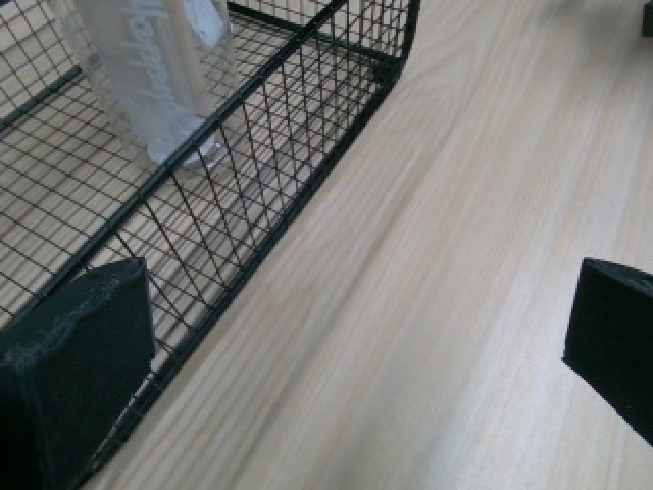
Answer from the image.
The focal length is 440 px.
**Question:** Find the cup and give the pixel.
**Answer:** (158, 70)

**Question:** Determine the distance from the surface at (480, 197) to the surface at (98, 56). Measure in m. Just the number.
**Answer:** 0.212

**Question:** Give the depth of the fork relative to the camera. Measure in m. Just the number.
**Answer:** can't see any fork

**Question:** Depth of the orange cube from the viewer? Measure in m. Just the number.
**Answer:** no orange cube in view

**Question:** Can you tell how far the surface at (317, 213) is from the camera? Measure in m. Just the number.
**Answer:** 0.262

